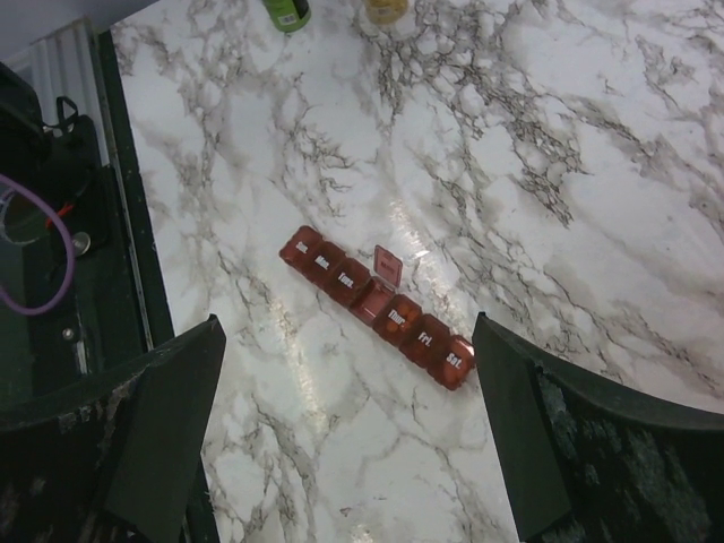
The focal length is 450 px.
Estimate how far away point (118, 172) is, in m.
0.528
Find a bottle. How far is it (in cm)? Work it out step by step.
Location: (290, 16)
Opposite edges: (270, 16), (309, 16)
Size in pixels = 309 - 270 = 39 px
True size ≈ 4.5 cm
Depth = focal length * true size / size in pixels = 450 * 4.5 / 39 = 51.9 cm
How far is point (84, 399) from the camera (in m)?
0.084
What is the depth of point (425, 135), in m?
0.449
